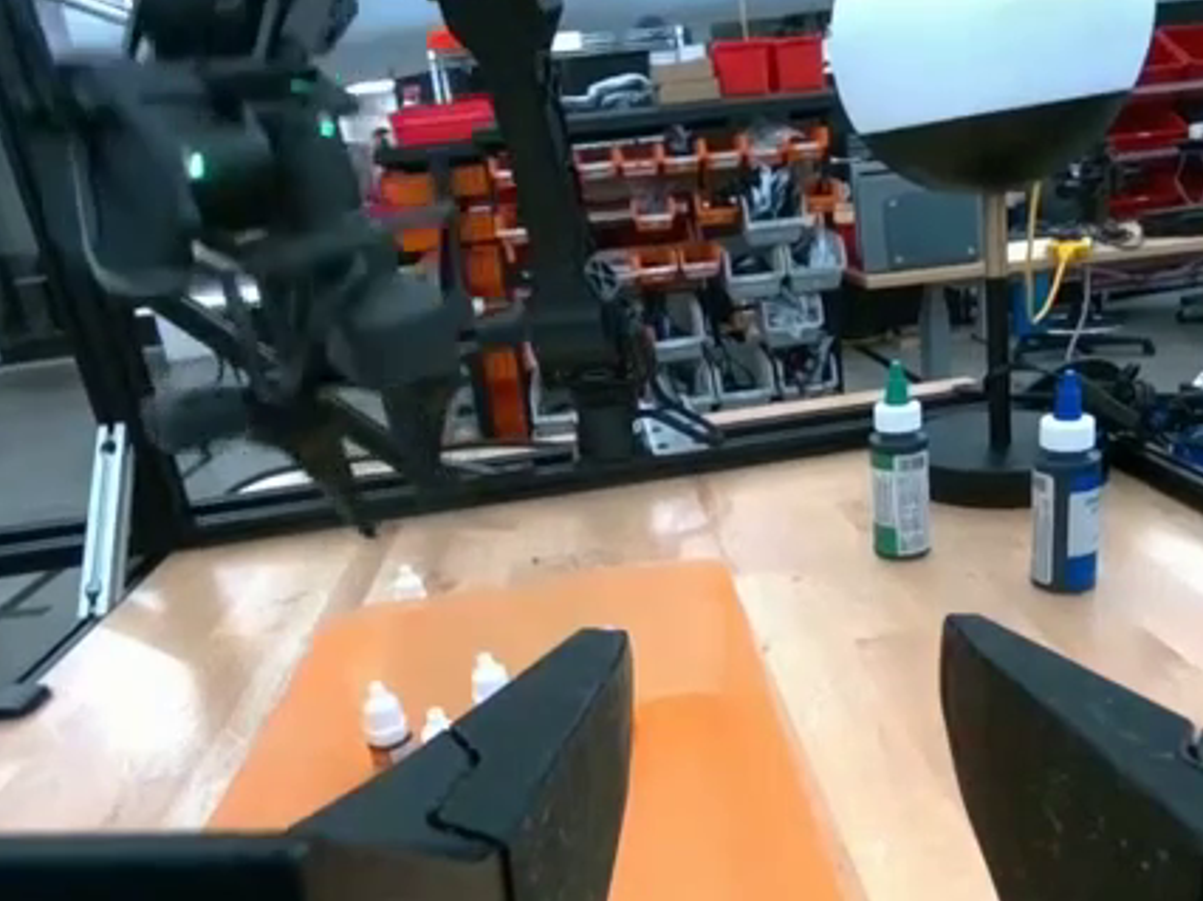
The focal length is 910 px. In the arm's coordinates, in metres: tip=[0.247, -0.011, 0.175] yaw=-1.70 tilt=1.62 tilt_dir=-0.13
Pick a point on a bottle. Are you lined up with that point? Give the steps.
Bottle: pixel (902, 444)
Spot straight below the gripper: below the image
Error right in the image: about 0.093 m
Error up in the image: about 0.420 m
Image right, in the arm's axes = (cos(yaw), sin(yaw)) = (cos(-1.70), sin(-1.70)) = (-0.129, -0.992)
Image up, in the arm's axes = (-sin(yaw), cos(yaw)) = (0.992, -0.129)
Move = error right * image right + error up * image up = 0.093 * (-0.129, -0.992) + 0.420 * (0.992, -0.129) = (0.405, -0.146) m
Target = tip + move = (0.247, -0.011) + (0.405, -0.146) = (0.652, -0.157) m
Distance to move = sqrt(0.405^2 + (-0.146)^2) = 0.431 m
Lined up (within 0.02 m)? 0.431 >= 0.02, so no
